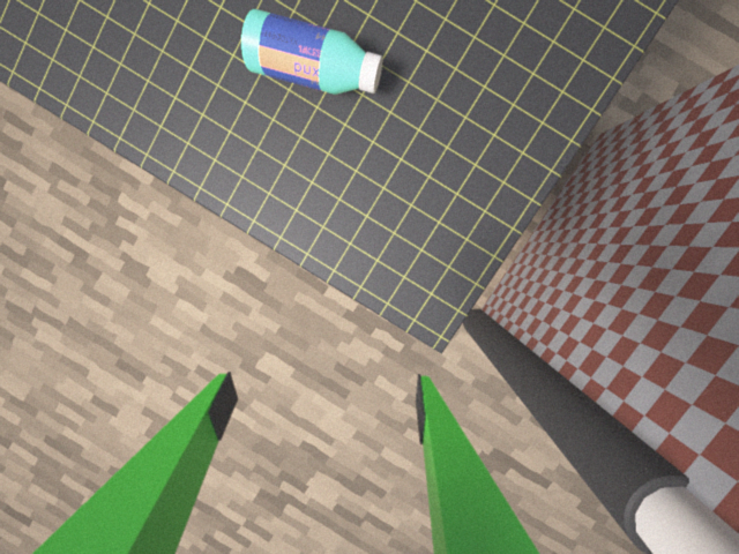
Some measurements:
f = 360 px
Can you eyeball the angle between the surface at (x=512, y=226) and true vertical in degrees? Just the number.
90

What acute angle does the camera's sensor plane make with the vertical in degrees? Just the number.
83

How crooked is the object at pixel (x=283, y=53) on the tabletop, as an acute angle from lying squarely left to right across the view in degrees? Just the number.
16

